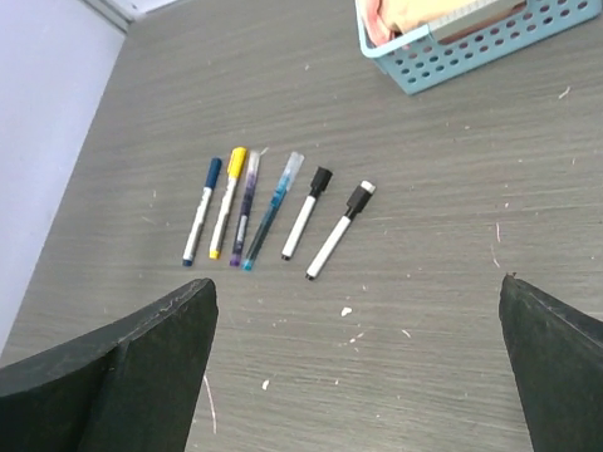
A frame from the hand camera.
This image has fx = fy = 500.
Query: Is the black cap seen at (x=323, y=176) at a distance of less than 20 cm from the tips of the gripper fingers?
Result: Nope.
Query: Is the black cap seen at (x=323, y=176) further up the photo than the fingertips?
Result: Yep.
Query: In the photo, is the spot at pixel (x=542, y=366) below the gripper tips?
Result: Yep.
